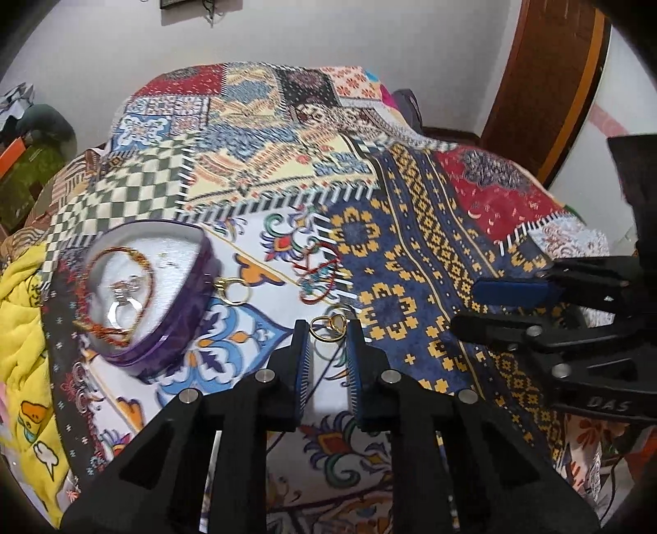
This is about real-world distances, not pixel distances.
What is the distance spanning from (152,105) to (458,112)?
6.735ft

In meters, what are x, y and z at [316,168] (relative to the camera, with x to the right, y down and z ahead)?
(-0.011, -0.085, 0.212)

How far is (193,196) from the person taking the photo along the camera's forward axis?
0.189 metres

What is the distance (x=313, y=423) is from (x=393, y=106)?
77.7 centimetres

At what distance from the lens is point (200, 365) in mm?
121

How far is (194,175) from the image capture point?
0.654 ft

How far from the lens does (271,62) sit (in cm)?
99.7

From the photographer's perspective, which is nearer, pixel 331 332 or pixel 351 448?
pixel 351 448

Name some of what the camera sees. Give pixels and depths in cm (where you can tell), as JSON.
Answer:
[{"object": "gold ring", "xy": [329, 327]}, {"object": "patchwork bedspread", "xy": [411, 247], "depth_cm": 20.6}, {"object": "red-and-teal bangle", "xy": [320, 275]}, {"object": "purple heart-shaped box", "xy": [193, 304], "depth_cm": 12.8}, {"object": "gold hoop earring", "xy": [236, 290]}, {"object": "yellow blanket", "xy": [21, 296]}]

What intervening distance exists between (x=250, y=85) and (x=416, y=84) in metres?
1.364

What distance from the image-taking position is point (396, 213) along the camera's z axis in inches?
8.34

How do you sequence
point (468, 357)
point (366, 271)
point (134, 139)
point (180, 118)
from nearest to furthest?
1. point (468, 357)
2. point (366, 271)
3. point (134, 139)
4. point (180, 118)

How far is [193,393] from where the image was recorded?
0.212 feet

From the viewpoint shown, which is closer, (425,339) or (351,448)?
(351,448)

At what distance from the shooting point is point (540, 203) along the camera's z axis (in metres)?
0.211

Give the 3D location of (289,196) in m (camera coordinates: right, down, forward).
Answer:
(-0.032, -0.055, 0.196)

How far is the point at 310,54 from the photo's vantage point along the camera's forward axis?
3.318ft

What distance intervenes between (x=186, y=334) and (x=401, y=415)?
0.122 meters
